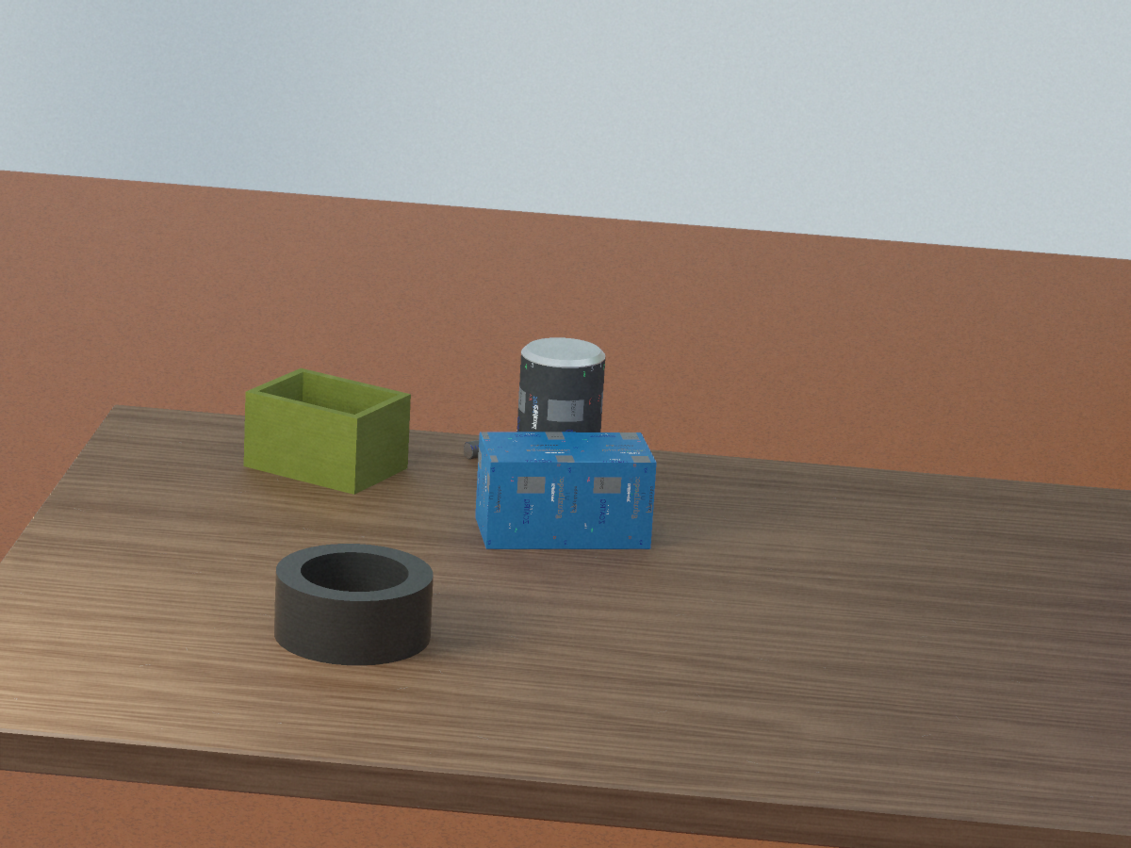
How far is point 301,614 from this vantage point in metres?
2.318

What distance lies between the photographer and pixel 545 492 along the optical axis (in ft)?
8.320

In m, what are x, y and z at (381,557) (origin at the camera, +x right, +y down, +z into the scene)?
(-0.131, 0.095, 2.388)

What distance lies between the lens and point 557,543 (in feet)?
8.369

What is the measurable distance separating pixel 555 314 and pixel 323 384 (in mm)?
3697

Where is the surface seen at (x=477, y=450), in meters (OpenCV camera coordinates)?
(-0.072, 0.022, 2.732)

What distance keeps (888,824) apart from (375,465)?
666 mm

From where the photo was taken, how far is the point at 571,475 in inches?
99.79

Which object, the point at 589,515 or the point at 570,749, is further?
the point at 589,515

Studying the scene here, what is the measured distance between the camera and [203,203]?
702.0 centimetres

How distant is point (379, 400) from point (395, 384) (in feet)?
10.672

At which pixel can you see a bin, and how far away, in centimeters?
(327, 431), 264.1 centimeters

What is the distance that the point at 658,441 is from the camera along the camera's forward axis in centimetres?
573.3

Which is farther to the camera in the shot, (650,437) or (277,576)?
(650,437)

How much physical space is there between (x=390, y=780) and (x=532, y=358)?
1.735ft

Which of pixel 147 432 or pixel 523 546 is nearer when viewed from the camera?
pixel 523 546

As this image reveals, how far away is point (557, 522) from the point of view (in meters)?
2.545

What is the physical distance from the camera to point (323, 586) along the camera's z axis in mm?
2391
